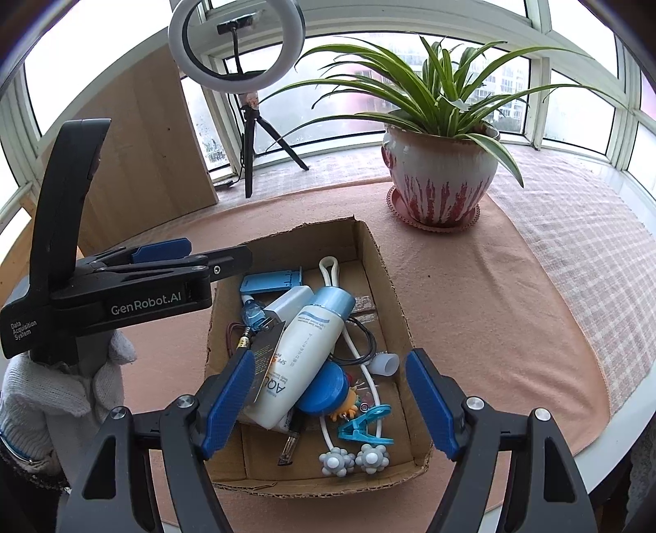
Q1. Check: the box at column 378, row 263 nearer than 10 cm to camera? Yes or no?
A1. no

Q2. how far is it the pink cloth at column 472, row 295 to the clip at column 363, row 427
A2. around 19.4 cm

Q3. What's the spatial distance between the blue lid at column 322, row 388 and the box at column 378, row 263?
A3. around 12.8 cm

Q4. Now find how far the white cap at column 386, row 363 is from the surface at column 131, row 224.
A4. around 67.3 cm

